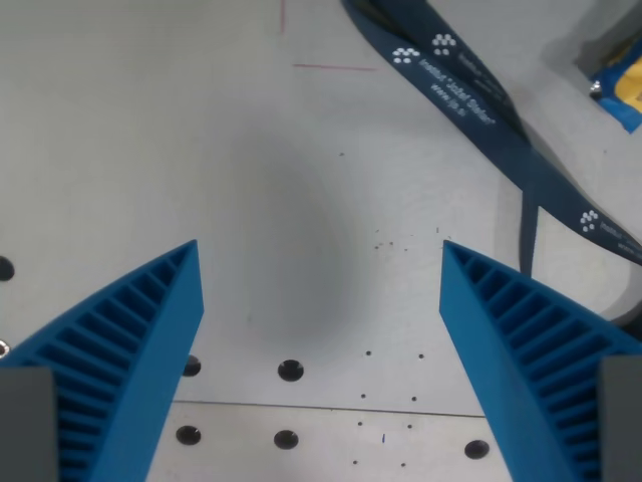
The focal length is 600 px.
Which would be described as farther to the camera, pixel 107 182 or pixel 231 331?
pixel 231 331

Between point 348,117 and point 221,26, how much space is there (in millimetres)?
84

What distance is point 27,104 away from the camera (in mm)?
339

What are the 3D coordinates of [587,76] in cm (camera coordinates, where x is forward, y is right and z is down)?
(33.7, 14.5, -9.4)

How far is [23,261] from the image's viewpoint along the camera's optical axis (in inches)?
14.97

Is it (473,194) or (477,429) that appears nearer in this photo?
(473,194)

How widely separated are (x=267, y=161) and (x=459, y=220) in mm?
123

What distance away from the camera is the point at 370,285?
15.37 inches

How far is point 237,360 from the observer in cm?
41.3

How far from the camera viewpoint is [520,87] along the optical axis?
339 millimetres

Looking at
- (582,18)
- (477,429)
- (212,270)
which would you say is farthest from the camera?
(477,429)

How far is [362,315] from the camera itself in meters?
0.400

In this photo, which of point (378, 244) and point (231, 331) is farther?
point (231, 331)

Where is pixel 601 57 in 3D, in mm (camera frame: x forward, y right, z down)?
(333, 151, -103)

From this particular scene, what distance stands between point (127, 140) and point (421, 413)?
0.270 meters

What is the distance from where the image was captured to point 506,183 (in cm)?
36.2

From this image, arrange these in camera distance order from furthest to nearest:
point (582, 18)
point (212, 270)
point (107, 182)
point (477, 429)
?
point (477, 429) > point (212, 270) > point (107, 182) > point (582, 18)

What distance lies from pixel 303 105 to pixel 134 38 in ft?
0.314

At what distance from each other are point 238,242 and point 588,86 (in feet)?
0.724

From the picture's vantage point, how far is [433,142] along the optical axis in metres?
0.351

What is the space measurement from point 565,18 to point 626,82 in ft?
0.156

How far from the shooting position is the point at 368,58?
13.02 inches

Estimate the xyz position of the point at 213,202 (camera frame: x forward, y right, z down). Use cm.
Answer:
(36.5, -6.7, -2.7)
